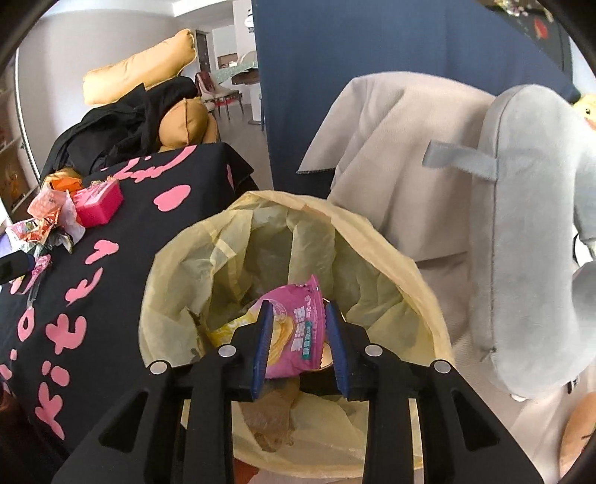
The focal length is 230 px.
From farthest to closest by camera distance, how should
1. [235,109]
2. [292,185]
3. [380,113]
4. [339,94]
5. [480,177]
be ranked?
[235,109] > [292,185] > [339,94] > [380,113] > [480,177]

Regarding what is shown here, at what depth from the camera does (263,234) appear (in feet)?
0.800

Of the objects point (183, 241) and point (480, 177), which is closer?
point (480, 177)

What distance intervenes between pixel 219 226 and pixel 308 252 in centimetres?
9.3

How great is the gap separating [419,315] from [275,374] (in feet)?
0.344

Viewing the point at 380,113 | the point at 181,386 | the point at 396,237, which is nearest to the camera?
the point at 181,386

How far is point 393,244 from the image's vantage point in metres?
0.238

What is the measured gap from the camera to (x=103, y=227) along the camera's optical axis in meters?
0.269

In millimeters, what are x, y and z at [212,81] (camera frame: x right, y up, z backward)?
(-1272, 2486, -2540)

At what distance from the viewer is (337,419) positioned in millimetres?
102

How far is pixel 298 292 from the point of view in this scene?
14.8cm

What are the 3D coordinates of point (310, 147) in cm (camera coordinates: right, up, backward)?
(2.3, 20.2, -42.3)

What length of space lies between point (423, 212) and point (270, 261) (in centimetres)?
16.5

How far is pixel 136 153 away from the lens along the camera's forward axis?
53.7cm

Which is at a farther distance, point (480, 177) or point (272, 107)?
point (272, 107)

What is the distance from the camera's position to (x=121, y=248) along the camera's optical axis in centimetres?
23.5

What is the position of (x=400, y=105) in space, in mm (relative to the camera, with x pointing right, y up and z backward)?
(85, 121, -151)

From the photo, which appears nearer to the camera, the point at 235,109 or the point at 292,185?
the point at 292,185

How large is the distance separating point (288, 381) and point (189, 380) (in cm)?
8.4

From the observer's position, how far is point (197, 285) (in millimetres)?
188

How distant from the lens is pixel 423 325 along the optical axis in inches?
5.37

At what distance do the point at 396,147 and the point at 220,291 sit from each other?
20.9cm

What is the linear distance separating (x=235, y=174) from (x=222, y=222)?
335 millimetres
